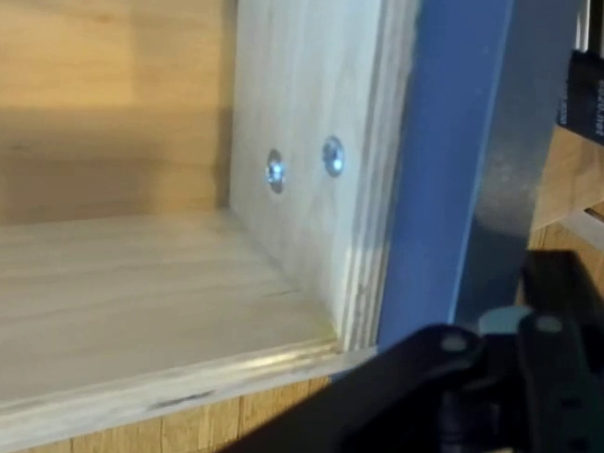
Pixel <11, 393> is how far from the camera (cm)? 14.5 cm
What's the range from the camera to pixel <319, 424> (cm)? 9.9 cm
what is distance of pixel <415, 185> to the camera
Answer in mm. 155 mm
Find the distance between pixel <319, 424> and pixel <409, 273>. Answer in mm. 69 mm
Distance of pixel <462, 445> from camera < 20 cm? Yes
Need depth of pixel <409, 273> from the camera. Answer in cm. 16.1 cm
